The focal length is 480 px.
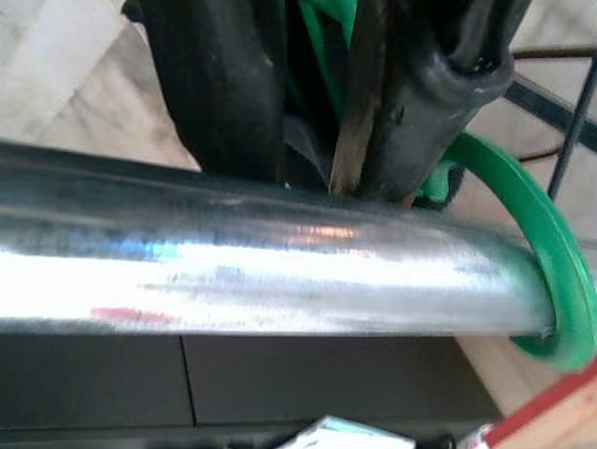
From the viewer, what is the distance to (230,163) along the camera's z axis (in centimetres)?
7.7

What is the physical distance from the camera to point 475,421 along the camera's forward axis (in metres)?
1.006

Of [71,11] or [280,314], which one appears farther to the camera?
[71,11]

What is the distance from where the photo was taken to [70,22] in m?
0.781

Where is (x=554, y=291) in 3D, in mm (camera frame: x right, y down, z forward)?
(39, 10, 73)

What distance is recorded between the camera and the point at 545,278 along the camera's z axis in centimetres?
7.4

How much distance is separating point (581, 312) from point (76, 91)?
93.6 cm

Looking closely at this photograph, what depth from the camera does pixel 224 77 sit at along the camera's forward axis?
0.066 meters

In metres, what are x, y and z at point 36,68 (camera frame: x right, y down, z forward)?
(-0.445, -0.265, 0.811)

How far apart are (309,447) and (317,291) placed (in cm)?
75.9

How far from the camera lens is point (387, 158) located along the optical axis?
2.85 inches

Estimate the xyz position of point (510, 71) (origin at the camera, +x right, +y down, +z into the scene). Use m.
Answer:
(0.028, -0.020, 0.066)

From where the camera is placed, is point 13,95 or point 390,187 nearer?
point 390,187

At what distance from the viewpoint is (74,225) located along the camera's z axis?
76 mm

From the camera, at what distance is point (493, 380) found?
1108 millimetres

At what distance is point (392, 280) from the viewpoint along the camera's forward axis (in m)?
0.074

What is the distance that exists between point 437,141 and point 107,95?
92.2 centimetres

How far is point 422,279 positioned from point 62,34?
2.897 feet

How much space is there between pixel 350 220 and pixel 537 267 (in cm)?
3.0

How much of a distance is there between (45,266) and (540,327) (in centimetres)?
8.2

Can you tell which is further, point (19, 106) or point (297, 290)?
point (19, 106)
